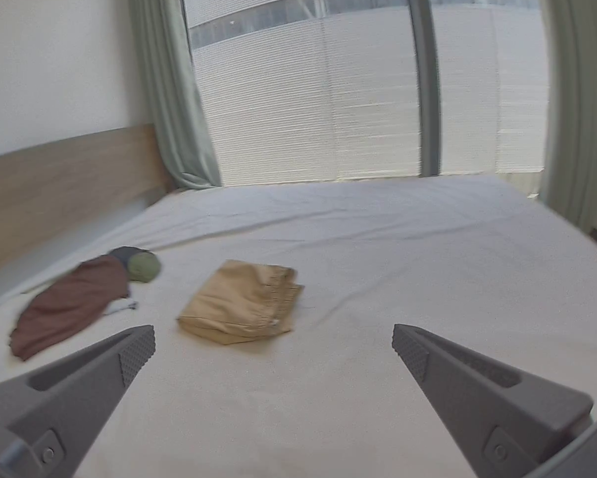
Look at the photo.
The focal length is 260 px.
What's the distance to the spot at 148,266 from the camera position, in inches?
27.7 in
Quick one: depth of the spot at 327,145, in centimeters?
145.3 cm
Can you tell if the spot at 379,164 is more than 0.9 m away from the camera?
Yes
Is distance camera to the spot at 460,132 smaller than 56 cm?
No
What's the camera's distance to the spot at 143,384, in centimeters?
39.3 cm
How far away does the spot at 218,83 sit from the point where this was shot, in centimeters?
136.0 cm
